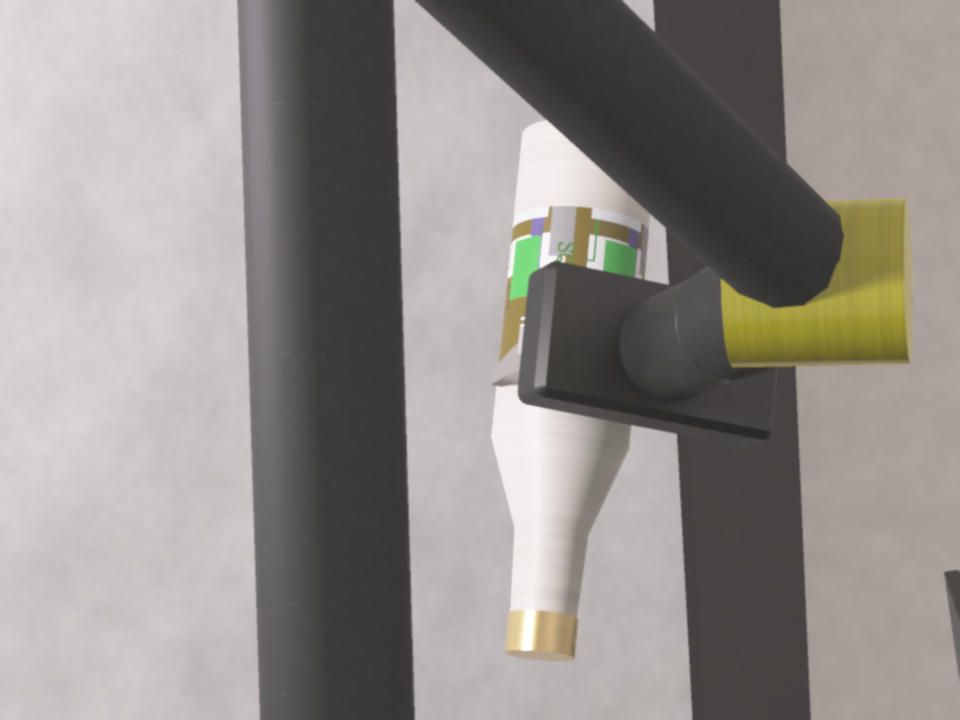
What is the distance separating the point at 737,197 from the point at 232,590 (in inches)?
33.46

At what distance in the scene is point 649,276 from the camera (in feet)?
6.071

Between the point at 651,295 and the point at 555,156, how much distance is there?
0.366ft

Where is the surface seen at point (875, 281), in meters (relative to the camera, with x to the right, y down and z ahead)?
(0.137, -0.027, 0.933)

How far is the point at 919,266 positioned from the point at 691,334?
7.901ft

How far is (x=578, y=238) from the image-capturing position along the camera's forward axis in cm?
115.4

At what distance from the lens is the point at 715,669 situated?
3.391m

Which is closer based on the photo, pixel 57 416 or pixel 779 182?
pixel 779 182

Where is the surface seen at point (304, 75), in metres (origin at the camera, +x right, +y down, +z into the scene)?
(-0.049, -0.080, 0.756)

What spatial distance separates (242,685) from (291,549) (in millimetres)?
956

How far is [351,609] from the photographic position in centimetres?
76.2

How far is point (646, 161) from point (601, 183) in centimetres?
28.8

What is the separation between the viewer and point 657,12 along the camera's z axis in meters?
3.197

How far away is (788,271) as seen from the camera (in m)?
0.925

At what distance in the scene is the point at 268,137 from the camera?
2.498 ft

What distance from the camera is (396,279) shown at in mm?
773

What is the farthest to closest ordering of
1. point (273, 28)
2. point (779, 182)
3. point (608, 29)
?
point (779, 182) → point (608, 29) → point (273, 28)

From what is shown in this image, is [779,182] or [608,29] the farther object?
[779,182]

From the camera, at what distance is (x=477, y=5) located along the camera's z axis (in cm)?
81.3

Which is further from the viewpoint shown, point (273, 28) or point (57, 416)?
point (57, 416)

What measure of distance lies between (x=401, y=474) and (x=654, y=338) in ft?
0.931

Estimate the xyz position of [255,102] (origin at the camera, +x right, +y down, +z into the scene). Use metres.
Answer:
(-0.064, -0.073, 0.764)

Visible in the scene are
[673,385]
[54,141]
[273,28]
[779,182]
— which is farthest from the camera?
[54,141]
